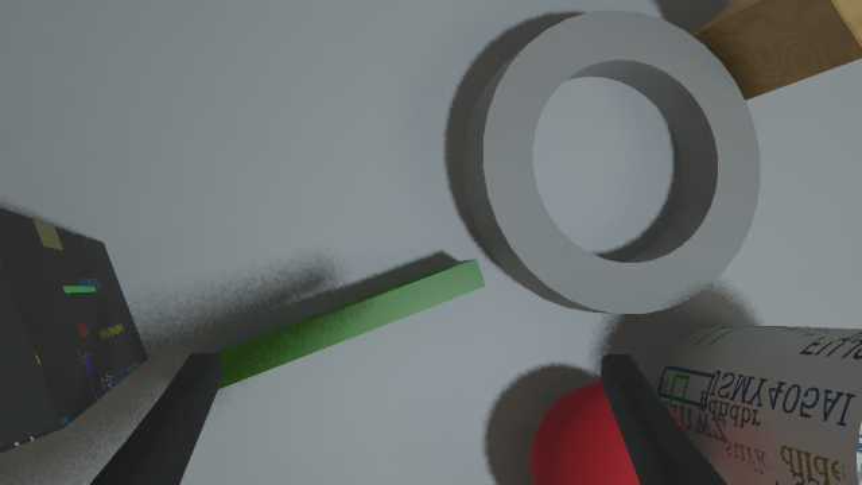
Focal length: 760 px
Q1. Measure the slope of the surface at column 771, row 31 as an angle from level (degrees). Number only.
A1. 90

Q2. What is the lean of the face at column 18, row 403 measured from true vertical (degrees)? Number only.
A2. 90

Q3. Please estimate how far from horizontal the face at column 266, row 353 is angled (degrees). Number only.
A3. 0

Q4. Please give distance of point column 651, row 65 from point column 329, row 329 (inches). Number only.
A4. 6.1

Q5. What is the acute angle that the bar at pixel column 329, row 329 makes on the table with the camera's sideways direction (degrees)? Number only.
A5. 20

